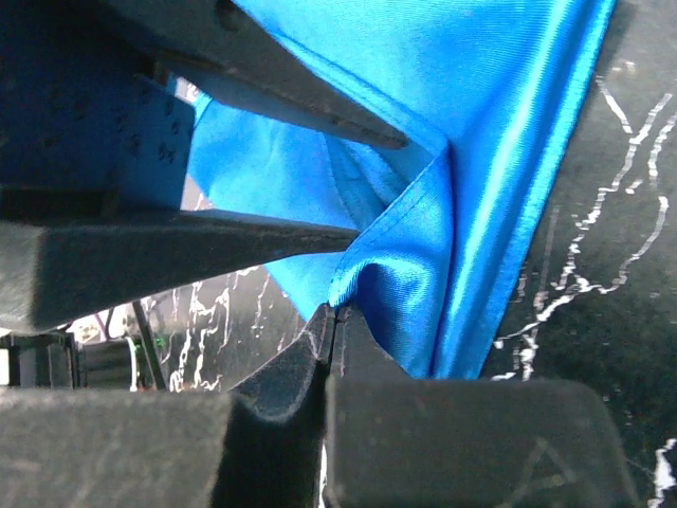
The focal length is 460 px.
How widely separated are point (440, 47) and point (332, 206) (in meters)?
0.08

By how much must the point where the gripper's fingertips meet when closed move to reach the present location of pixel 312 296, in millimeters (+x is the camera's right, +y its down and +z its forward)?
(-12, 1, 65)

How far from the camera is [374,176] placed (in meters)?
0.19

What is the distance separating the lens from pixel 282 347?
26.5 centimetres

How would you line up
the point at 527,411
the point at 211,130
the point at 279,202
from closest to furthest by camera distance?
the point at 527,411 < the point at 279,202 < the point at 211,130

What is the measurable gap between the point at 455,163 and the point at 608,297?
0.208 ft

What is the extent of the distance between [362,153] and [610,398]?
0.13 metres

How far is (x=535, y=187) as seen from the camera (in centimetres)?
13.3

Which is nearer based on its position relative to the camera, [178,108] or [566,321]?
[566,321]

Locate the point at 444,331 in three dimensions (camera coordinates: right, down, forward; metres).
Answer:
(0.035, 0.026, 0.149)

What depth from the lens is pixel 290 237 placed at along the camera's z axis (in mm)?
146

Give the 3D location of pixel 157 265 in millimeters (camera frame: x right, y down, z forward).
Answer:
(-45, 3, 116)

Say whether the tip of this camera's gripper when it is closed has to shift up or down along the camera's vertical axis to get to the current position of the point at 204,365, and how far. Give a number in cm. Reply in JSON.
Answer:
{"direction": "down", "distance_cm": 7.1}

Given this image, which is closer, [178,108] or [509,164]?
[509,164]

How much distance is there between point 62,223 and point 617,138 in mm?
132

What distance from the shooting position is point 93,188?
121mm

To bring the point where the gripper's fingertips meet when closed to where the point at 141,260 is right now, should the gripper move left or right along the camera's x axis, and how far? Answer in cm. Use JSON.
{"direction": "left", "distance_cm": 4.7}

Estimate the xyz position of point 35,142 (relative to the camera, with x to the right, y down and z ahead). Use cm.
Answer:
(-6.2, -2.3, 9.7)

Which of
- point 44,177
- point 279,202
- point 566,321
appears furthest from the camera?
point 279,202

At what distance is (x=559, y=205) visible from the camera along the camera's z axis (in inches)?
5.05

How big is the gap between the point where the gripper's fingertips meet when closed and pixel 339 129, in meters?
0.06

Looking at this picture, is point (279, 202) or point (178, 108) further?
point (279, 202)

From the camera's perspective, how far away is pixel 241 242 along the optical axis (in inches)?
5.32

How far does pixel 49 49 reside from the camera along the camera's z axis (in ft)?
0.31

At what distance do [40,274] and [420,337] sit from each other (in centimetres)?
10.4

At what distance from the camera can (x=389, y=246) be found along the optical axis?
0.14 metres

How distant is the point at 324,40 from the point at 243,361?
0.21m
